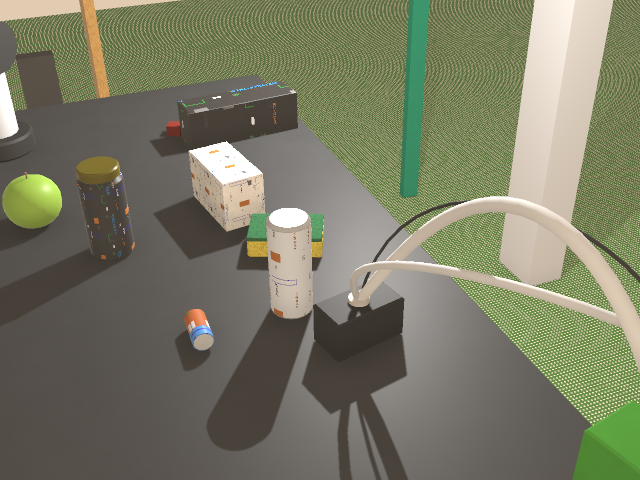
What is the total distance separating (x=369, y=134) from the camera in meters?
3.531

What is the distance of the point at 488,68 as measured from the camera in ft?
13.926

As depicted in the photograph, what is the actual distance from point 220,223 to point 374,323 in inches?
13.90

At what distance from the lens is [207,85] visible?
5.326 feet

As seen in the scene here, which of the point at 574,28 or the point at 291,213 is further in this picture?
the point at 574,28

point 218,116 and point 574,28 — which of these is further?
point 574,28

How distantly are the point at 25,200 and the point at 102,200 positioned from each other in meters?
0.158

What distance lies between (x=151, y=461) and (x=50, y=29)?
4.768m

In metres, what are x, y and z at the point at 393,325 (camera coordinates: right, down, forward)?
(0.087, 0.101, 0.903)

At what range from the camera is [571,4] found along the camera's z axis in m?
2.020

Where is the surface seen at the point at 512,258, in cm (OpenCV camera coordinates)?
(64.5, 6.2, 255.4)

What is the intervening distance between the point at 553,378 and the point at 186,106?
4.433 feet

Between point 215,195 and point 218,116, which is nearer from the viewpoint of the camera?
point 215,195

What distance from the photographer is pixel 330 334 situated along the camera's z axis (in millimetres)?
870

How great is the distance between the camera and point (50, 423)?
31.67 inches

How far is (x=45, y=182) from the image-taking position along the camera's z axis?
3.652 ft

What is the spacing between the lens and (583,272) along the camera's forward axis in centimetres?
257.6
